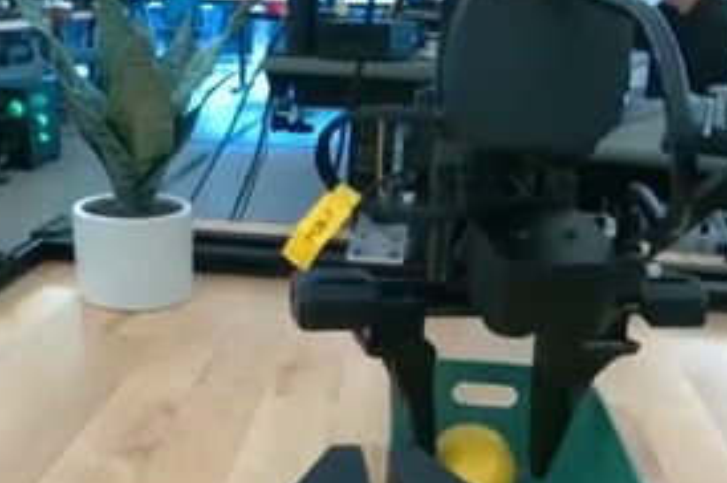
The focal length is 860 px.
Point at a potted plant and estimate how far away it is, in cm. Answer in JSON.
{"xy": [133, 112], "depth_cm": 62.9}
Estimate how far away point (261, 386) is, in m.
0.555
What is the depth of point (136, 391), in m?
0.545
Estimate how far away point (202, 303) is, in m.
0.691
